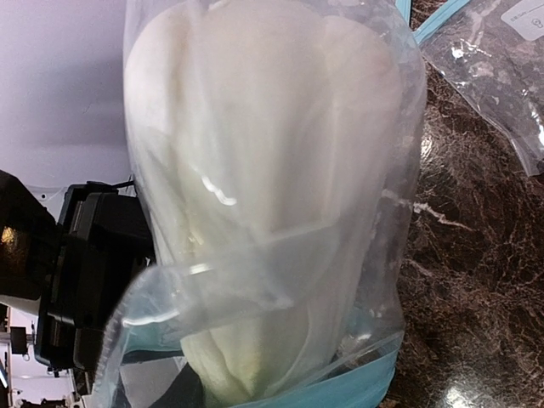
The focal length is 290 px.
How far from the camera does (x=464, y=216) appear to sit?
13.8 centimetres

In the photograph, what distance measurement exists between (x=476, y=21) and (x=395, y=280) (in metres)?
0.180

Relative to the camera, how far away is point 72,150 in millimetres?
565

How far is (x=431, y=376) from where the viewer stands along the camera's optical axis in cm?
6.4

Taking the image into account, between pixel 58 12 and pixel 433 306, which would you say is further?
pixel 58 12

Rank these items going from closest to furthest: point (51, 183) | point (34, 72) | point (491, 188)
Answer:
point (491, 188) → point (34, 72) → point (51, 183)

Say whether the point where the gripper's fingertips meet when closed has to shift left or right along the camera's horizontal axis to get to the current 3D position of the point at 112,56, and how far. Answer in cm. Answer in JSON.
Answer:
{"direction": "left", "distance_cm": 29.4}

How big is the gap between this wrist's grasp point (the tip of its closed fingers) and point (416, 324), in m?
0.109

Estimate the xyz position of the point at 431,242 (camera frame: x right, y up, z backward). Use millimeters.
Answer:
(98, -22, -151)

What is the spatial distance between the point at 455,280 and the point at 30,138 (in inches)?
29.50

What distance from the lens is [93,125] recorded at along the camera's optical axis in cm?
54.5

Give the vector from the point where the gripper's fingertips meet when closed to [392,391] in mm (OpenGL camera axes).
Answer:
(81, -67, -54)

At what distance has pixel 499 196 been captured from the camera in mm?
123

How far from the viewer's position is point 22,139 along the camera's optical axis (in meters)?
0.485

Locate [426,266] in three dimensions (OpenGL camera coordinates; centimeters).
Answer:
(9.6, -3.7, -15.1)

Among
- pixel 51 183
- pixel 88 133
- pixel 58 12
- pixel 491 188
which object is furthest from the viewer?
pixel 51 183

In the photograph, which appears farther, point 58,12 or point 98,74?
point 98,74

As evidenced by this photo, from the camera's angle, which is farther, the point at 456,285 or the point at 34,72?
the point at 34,72

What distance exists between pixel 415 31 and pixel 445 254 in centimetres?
15.5

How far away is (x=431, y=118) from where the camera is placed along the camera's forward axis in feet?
0.514

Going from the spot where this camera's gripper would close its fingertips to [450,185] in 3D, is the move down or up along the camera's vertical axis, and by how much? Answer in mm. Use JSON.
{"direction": "up", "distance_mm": 63}

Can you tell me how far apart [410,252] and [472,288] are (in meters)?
0.045

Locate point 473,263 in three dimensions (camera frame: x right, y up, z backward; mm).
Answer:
(115, -32, -130)

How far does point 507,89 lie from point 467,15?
62 millimetres

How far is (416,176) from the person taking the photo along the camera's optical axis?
0.535 feet

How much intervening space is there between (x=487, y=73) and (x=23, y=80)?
0.699m

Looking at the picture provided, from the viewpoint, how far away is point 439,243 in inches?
5.79
